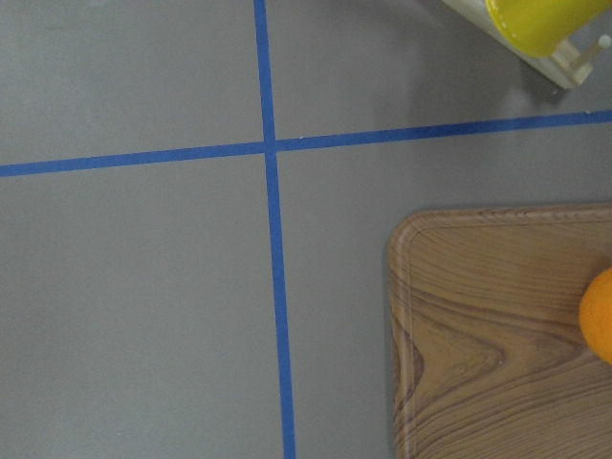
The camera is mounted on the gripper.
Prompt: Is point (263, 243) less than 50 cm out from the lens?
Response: Yes.

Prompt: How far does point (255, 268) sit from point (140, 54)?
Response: Around 21.6 cm.

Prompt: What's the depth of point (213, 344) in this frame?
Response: Around 37.8 cm.

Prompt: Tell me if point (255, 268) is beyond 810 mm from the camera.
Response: No.

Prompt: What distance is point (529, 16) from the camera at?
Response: Around 29.7 cm.

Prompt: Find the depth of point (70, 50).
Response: Around 39.6 cm.

